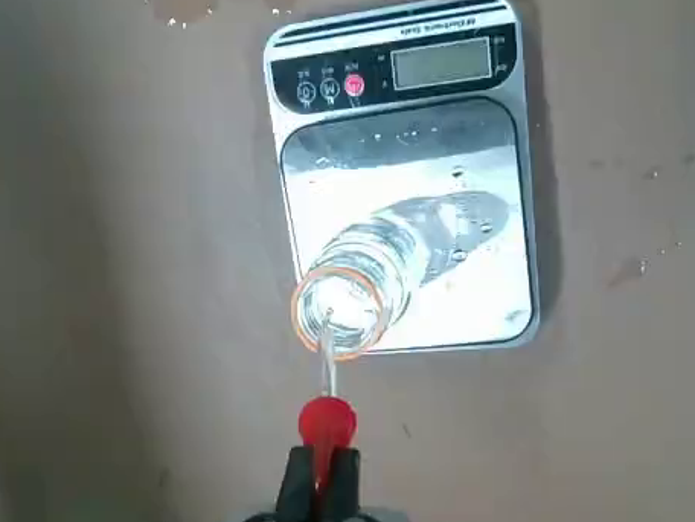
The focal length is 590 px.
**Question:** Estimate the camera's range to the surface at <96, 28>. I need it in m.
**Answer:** about 0.389 meters

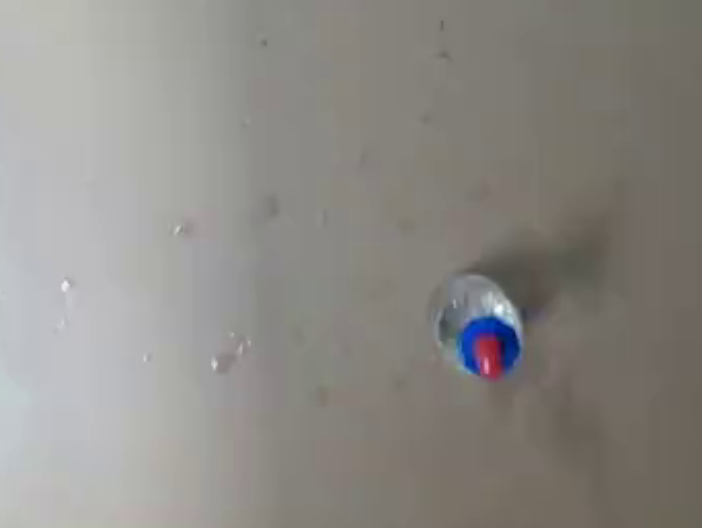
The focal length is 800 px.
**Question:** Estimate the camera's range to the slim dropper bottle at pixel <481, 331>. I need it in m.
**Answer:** about 0.458 meters

